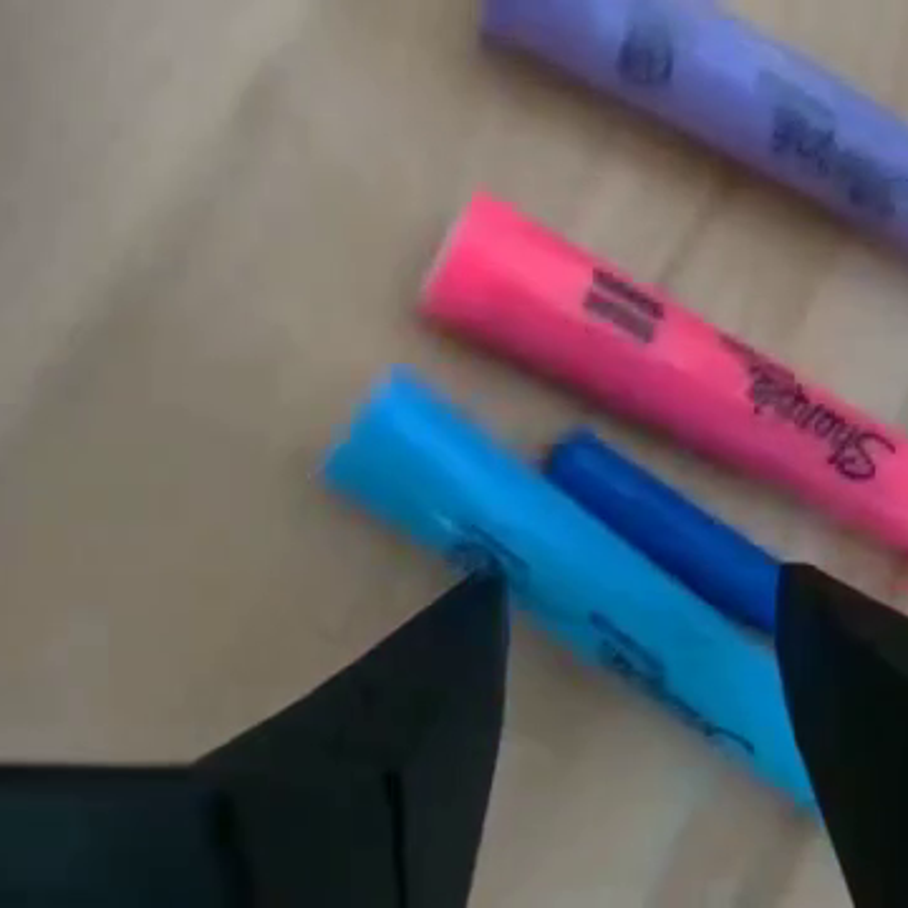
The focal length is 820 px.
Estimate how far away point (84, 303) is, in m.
0.104
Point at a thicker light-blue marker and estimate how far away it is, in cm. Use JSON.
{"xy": [553, 581], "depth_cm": 10.7}
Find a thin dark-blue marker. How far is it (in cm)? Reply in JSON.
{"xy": [667, 533], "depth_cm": 11.6}
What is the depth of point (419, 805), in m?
0.064
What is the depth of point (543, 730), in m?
0.120
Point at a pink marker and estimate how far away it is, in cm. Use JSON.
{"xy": [742, 407], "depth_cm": 11.7}
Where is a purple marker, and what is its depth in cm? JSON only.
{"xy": [805, 142], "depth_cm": 12.4}
